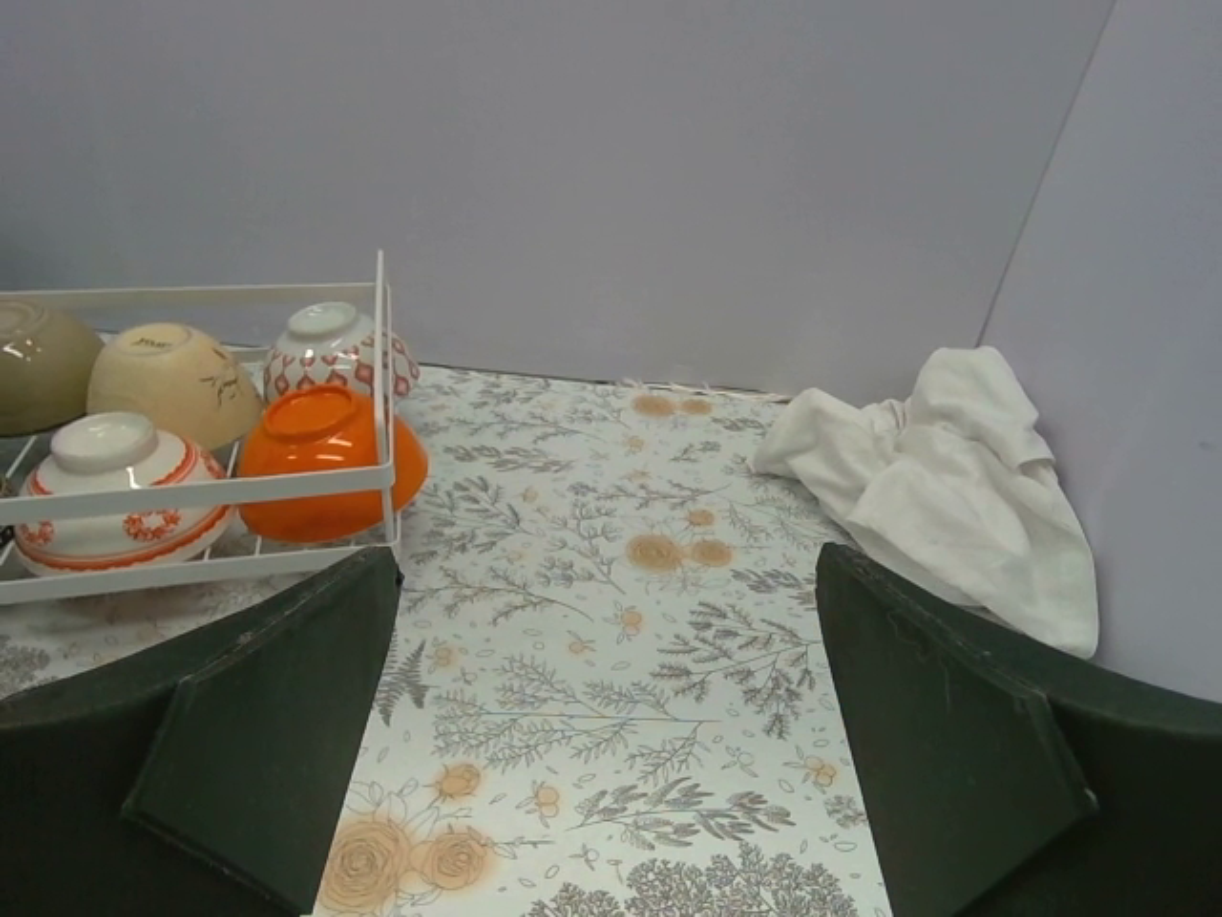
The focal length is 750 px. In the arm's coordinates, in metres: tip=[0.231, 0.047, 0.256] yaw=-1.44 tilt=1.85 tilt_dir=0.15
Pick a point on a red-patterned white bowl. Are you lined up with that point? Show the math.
Red-patterned white bowl: pixel (104, 449)
Going straight down, the gripper lands: below the image
Offset right in the image ≈ -0.263 m
Offset up in the image ≈ 0.222 m
Image right, in the arm's axes = (cos(yaw), sin(yaw)) = (cos(-1.44), sin(-1.44)) = (0.130, -0.991)
Image up, in the arm's axes = (-sin(yaw), cos(yaw)) = (0.991, 0.130)
Move = offset right * image right + offset up * image up = -0.263 * (0.130, -0.991) + 0.222 * (0.991, 0.130) = (0.186, 0.289) m
Target = tip + move = (0.231, 0.047) + (0.186, 0.289) = (0.417, 0.336) m
Length of the move = sqrt(0.186^2 + 0.289^2) = 0.344 m
Lined up (within 0.02 m)? 0.344 >= 0.02, so no
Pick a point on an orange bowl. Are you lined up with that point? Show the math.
Orange bowl: pixel (319, 428)
Going straight down, the gripper lands: below the image
Offset right in the image ≈ -0.156 m
Offset up in the image ≈ 0.253 m
Image right, in the arm's axes = (cos(yaw), sin(yaw)) = (cos(-1.44), sin(-1.44)) = (0.130, -0.991)
Image up, in the arm's axes = (-sin(yaw), cos(yaw)) = (0.991, 0.130)
Move = offset right * image right + offset up * image up = -0.156 * (0.130, -0.991) + 0.253 * (0.991, 0.130) = (0.230, 0.187) m
Target = tip + move = (0.231, 0.047) + (0.230, 0.187) = (0.461, 0.234) m
Length of the move = sqrt(0.230^2 + 0.187^2) = 0.296 m
Lined up (within 0.02 m)? 0.296 >= 0.02, so no
